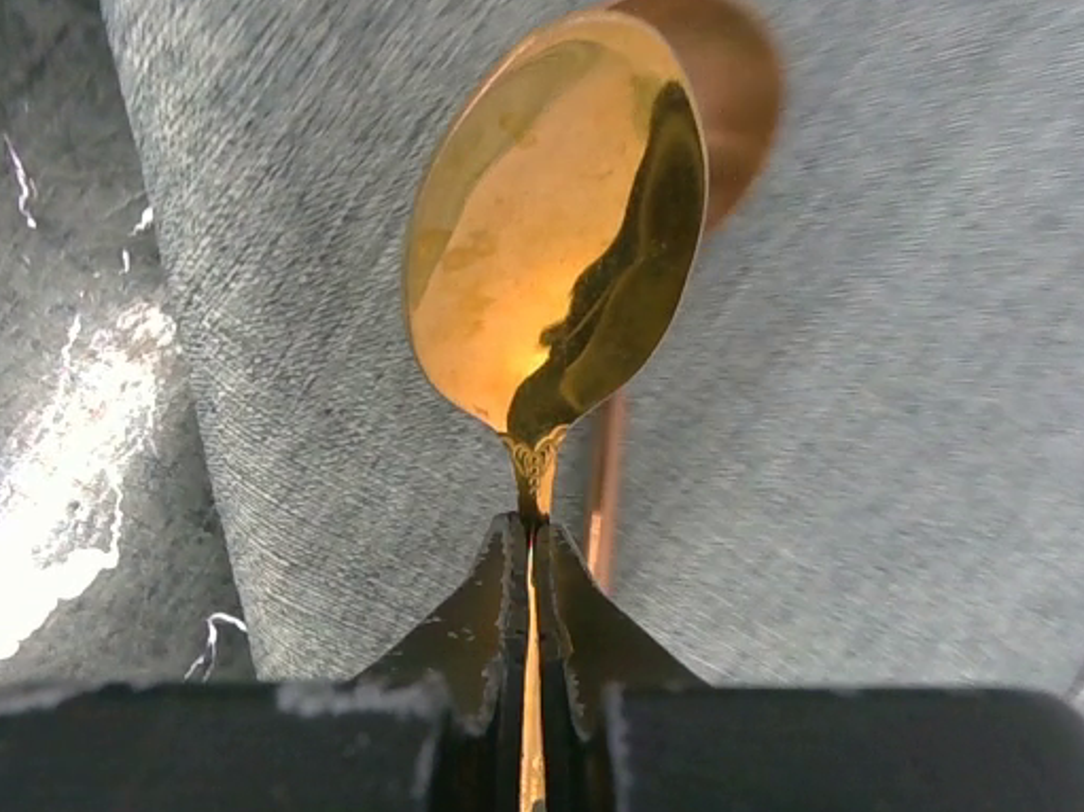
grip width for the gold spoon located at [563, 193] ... 0.04 m
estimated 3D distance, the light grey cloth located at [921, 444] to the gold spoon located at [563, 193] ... 0.13 m
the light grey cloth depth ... 0.20 m
